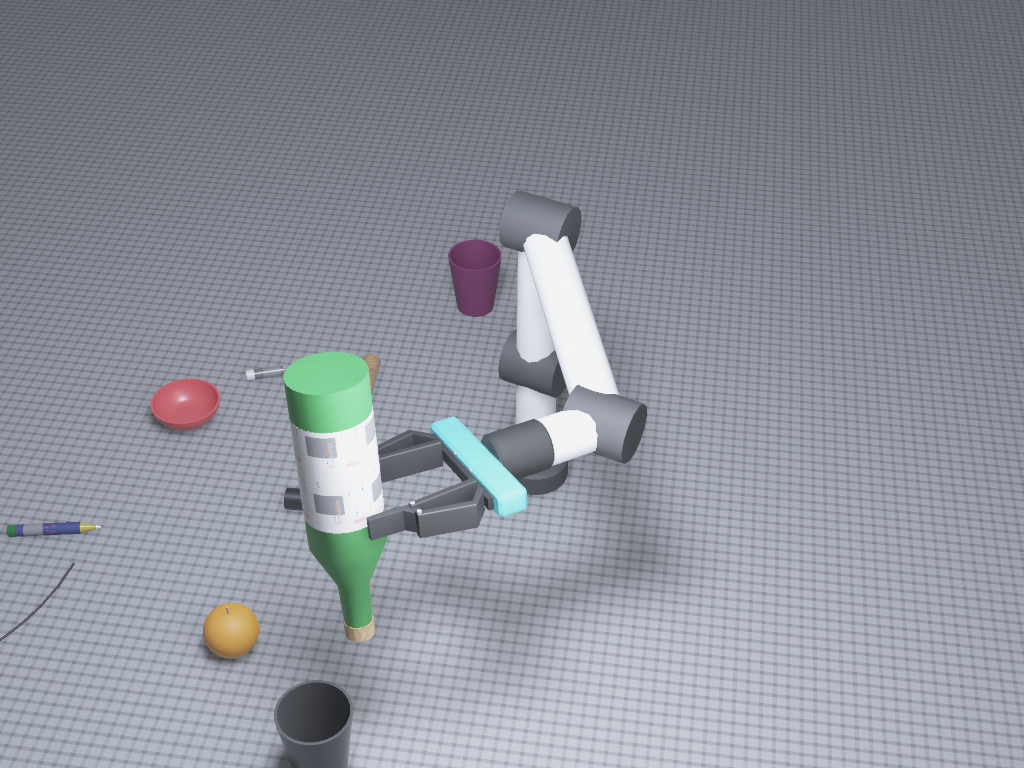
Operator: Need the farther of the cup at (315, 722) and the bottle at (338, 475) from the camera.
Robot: cup
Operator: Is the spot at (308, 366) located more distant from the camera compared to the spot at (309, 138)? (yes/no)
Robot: No
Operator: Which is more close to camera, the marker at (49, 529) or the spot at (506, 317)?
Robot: marker at (49, 529)
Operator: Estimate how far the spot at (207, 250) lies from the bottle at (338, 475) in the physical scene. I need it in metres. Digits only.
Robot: 1.0
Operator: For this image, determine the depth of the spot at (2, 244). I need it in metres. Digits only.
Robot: 2.2
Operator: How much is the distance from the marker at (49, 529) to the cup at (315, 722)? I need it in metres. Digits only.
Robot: 0.5
